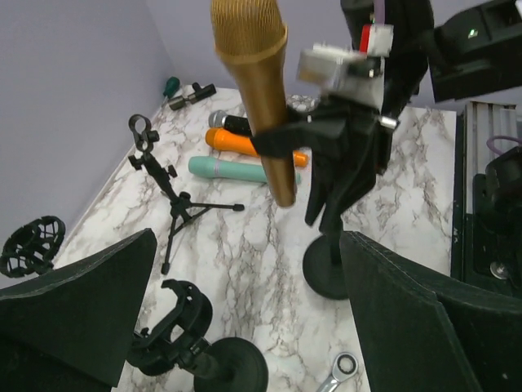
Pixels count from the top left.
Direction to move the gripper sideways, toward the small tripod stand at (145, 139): left.
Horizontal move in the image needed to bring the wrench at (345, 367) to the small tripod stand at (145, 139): left.
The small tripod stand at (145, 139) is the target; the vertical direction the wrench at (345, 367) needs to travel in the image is up.
